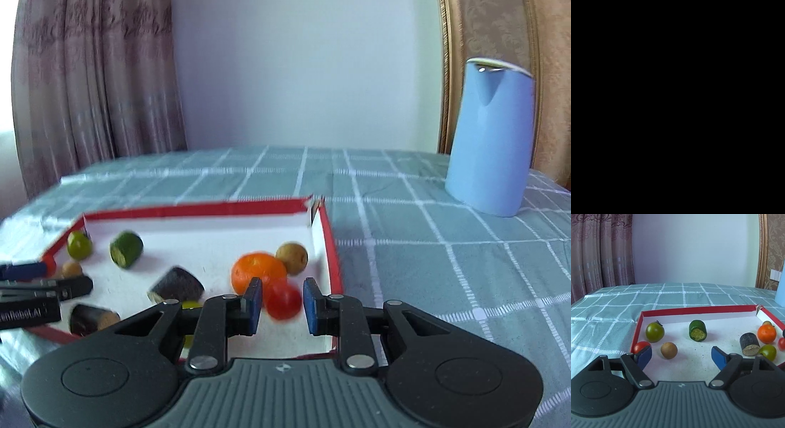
If I drew a straight line from the tray located at (698,309) to the spot at (778,298), how long would it be, in centimetres? Just the number.
44.5
Give the depth of the spot at (614,282) relative to the camera. [centimetres] Just the number.
91.5
What is the depth value of the tray located at (698,309), in centimetres? Just the number.
28.0
